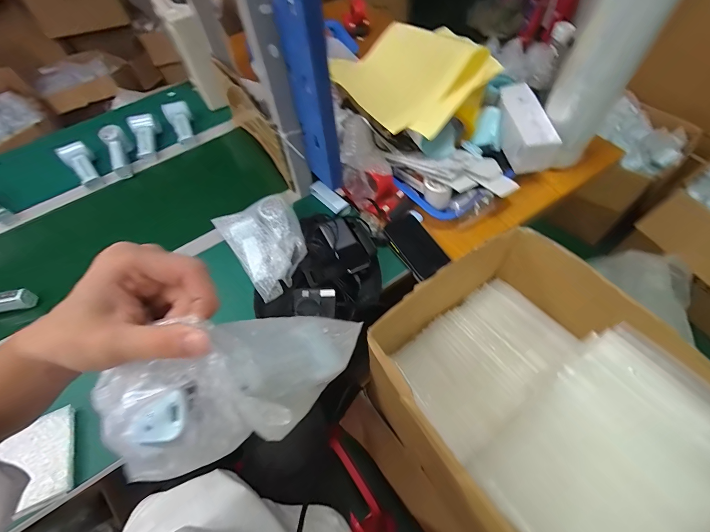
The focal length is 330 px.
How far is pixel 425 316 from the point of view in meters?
0.630

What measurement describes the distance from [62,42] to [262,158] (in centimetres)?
187.8

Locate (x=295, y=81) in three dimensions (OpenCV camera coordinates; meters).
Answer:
(-0.094, -0.293, 0.522)

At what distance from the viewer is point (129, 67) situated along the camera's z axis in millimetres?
2066

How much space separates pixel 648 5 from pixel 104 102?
6.962 ft

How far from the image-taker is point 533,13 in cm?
208.9

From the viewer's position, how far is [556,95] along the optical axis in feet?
2.173

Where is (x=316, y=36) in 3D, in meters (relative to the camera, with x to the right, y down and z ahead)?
(-0.053, -0.313, 0.449)

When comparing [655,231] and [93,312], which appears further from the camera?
[655,231]

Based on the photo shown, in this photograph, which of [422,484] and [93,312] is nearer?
[93,312]

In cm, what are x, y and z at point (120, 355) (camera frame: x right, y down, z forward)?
(-13.6, 5.2, 19.2)

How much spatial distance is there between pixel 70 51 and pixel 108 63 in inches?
7.23

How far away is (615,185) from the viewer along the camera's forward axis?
127.2cm

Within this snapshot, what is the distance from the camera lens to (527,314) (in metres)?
0.615

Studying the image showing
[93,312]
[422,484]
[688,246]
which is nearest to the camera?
[93,312]

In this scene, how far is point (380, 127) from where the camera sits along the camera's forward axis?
0.701 m

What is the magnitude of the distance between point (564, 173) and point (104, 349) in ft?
2.810

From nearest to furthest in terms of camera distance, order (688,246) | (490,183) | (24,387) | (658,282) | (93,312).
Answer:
(93,312), (24,387), (490,183), (658,282), (688,246)

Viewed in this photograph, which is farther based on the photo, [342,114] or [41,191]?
[41,191]

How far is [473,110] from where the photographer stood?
0.713 meters

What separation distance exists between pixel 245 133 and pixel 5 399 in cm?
81.8

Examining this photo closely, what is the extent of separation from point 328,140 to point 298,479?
58.5 centimetres

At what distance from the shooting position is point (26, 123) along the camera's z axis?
150.6cm
